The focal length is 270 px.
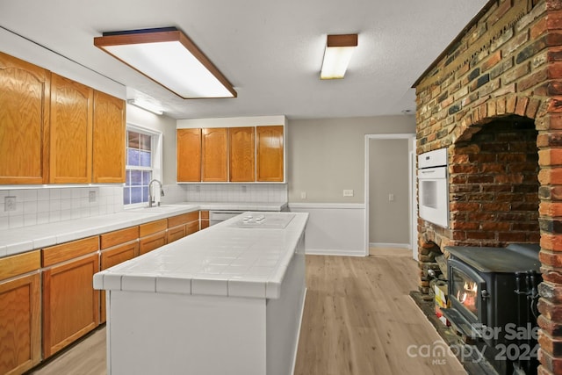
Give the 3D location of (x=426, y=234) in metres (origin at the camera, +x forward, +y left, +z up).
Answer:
(2.68, -1.42, -0.46)

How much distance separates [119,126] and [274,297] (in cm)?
283

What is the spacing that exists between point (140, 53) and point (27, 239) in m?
1.55

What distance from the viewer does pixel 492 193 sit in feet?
6.84

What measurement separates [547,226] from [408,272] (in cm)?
281

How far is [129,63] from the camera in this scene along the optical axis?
230cm

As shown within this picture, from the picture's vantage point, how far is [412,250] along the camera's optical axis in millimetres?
4918

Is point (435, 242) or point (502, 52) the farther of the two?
point (435, 242)

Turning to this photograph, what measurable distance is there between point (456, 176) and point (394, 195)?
3.22 meters

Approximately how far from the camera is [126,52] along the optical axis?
211 centimetres

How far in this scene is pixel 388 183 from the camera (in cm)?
527

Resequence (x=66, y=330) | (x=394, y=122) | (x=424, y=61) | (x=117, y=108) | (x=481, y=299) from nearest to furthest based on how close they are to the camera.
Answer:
(x=481, y=299) → (x=66, y=330) → (x=424, y=61) → (x=117, y=108) → (x=394, y=122)

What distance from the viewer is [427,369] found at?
1899mm

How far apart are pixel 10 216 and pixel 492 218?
3.79 meters

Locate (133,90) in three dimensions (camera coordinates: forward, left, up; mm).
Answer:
(3213, 1730, 1136)

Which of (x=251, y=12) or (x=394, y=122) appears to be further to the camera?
(x=394, y=122)

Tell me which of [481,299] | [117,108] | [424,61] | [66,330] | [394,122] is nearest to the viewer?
[481,299]

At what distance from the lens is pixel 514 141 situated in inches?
81.7

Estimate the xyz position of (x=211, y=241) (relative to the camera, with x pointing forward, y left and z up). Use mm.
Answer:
(1721, 440, -343)

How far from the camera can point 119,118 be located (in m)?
2.98

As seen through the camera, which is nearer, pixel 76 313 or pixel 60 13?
pixel 60 13

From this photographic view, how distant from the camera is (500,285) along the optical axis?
150cm

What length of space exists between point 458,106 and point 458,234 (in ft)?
3.20
